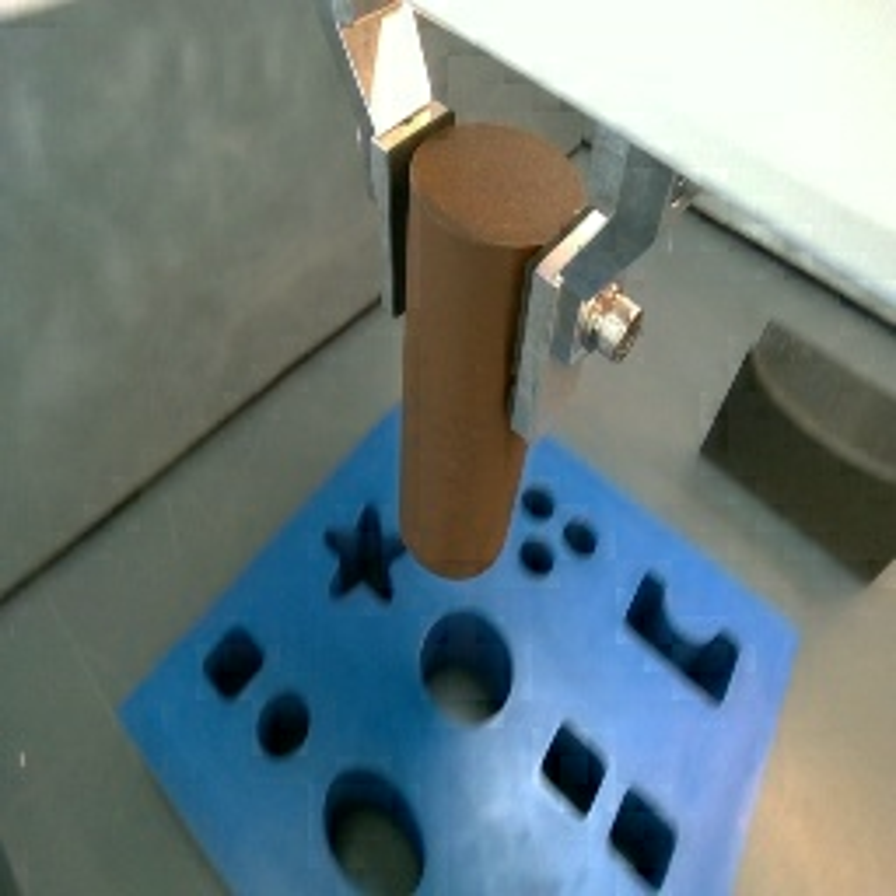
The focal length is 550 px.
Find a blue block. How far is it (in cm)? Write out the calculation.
Pixel: (631, 687)
Opposite edges: (173, 654), (792, 654)
Size in pixels = 792 - 173 = 619 px
Real size ≈ 29.6 cm
Depth = focal length · real size / size in pixels = 550 · 29.6 / 619 = 26.3 cm
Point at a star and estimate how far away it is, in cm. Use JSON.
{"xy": [365, 554], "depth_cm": 30.6}
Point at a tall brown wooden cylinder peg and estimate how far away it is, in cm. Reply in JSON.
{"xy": [484, 197], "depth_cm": 12.4}
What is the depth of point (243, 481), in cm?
36.1
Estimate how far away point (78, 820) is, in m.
0.257
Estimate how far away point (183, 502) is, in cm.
34.9
